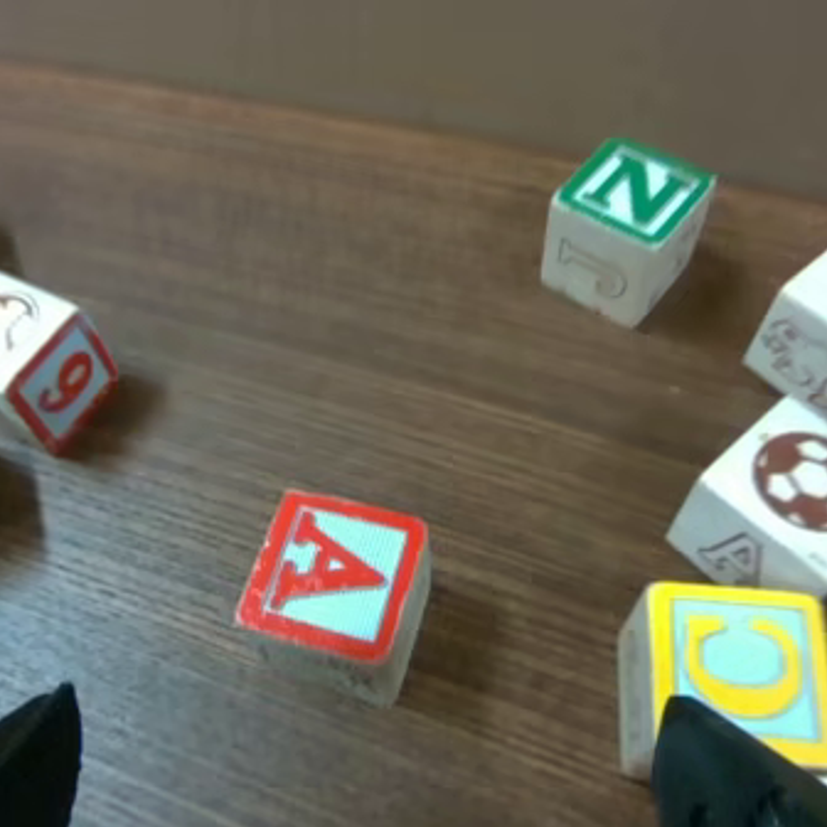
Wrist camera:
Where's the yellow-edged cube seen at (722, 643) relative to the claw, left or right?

Right

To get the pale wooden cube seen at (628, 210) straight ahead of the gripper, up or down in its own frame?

Up

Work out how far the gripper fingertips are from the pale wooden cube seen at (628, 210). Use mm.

145 millimeters

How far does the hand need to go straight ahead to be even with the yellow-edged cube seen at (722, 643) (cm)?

3.7 centimeters

